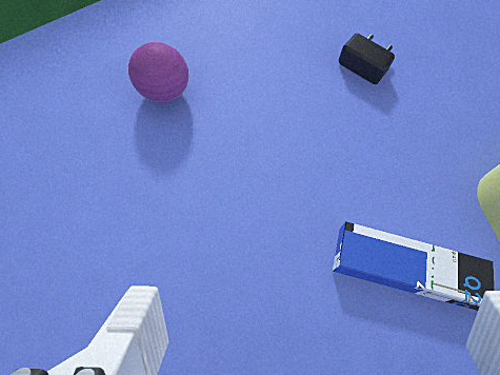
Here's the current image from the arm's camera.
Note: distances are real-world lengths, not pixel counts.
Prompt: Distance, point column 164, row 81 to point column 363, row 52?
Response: 0.154 m.

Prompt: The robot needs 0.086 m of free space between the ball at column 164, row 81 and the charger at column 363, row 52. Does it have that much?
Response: Yes.

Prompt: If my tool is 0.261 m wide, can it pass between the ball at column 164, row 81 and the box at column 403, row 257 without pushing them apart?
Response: No.

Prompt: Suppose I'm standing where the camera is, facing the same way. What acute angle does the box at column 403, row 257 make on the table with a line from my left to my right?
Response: 16°.

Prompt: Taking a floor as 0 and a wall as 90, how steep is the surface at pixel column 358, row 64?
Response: 90°.

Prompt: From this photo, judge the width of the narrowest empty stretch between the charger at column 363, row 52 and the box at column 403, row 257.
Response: 0.132 m.

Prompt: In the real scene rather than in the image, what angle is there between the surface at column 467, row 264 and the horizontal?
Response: 0°.

